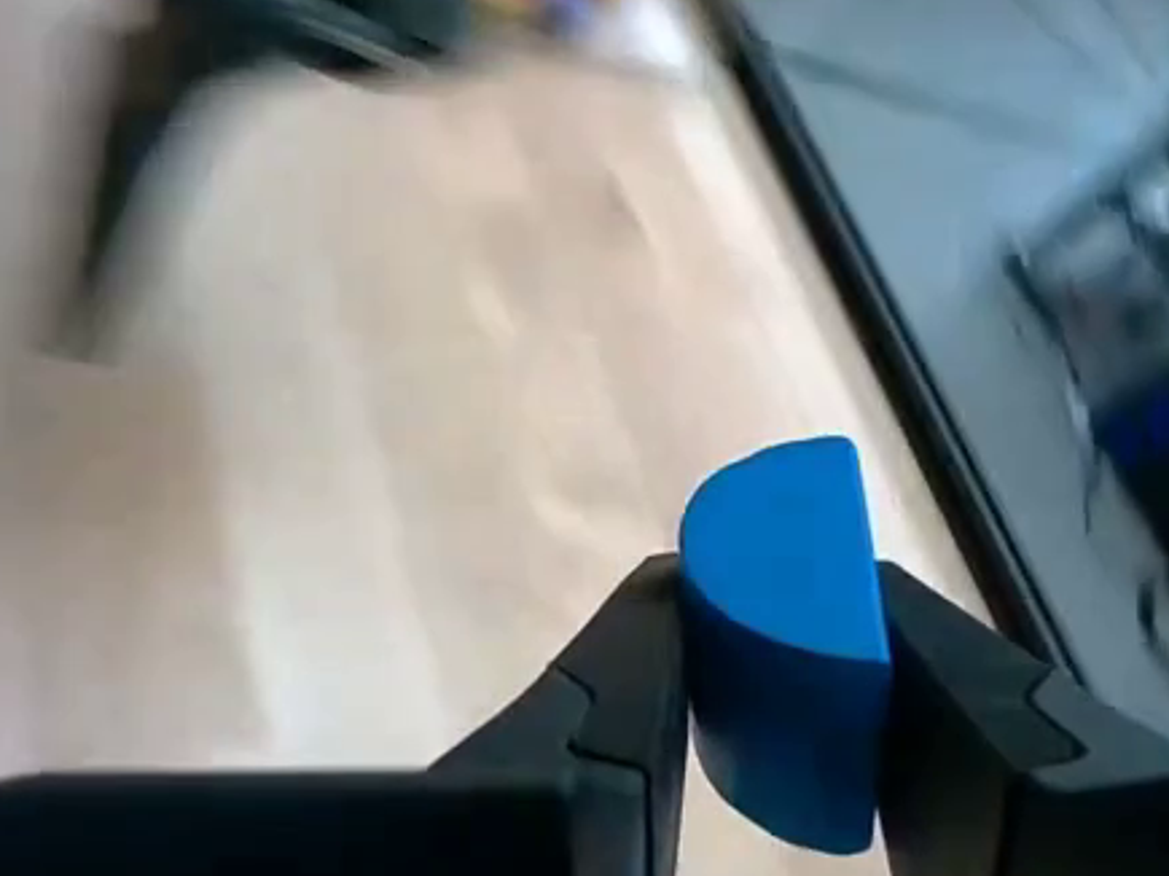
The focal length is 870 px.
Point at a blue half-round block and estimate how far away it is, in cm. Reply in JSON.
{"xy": [783, 638], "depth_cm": 8.0}
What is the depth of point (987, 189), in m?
2.771
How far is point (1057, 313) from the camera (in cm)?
258.6
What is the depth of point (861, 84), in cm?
265.7
